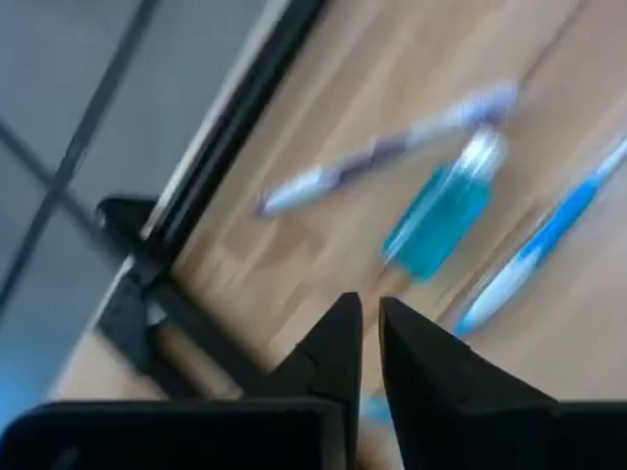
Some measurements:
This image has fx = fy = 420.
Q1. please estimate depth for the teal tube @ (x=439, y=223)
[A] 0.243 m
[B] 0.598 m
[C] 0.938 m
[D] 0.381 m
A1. [A] 0.243 m

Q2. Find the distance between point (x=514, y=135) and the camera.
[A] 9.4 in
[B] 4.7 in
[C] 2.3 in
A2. [A] 9.4 in

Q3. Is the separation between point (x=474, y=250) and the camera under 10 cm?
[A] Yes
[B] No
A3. [B] No

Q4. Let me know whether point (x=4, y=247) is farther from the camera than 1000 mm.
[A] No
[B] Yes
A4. [B] Yes

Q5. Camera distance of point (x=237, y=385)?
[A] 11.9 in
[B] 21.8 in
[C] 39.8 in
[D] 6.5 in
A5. [A] 11.9 in

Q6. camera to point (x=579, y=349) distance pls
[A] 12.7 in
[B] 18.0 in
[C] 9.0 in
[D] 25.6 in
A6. [C] 9.0 in

